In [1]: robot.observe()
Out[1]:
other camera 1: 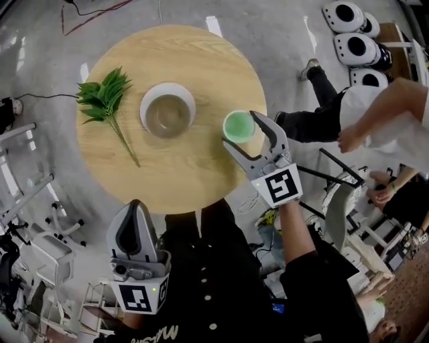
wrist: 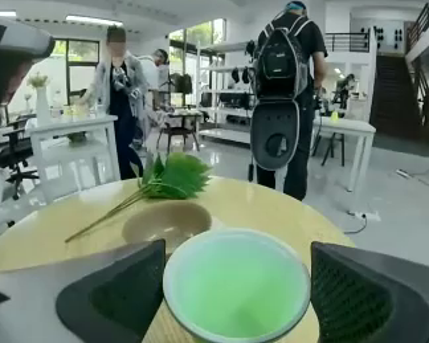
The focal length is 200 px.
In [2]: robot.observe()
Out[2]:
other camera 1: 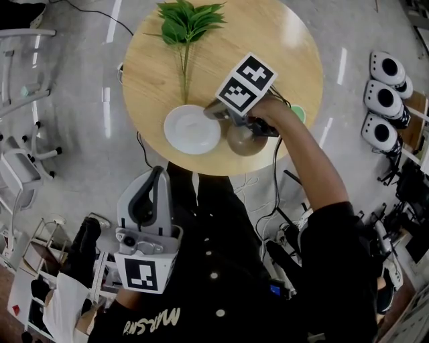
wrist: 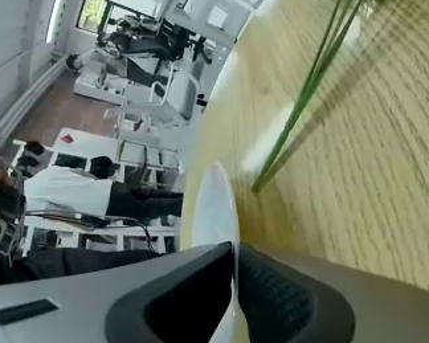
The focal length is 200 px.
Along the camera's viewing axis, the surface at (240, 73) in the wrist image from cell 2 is 0.21 metres out.
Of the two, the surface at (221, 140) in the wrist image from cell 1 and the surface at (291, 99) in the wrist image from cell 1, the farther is the surface at (221, 140) in the wrist image from cell 1.
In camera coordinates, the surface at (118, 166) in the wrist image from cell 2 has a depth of 2.35 metres.
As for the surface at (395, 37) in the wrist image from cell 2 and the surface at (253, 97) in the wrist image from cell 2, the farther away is the surface at (253, 97) in the wrist image from cell 2.
